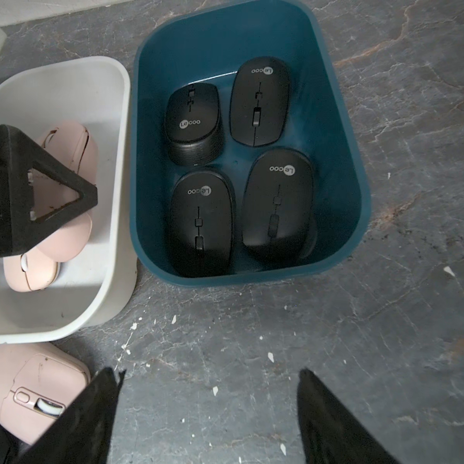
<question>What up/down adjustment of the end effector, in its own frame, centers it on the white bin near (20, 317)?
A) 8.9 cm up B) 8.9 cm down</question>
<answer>B</answer>
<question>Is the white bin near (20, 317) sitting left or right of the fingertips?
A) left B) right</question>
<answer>A</answer>
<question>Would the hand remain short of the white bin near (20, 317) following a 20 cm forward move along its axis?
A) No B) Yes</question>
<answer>A</answer>
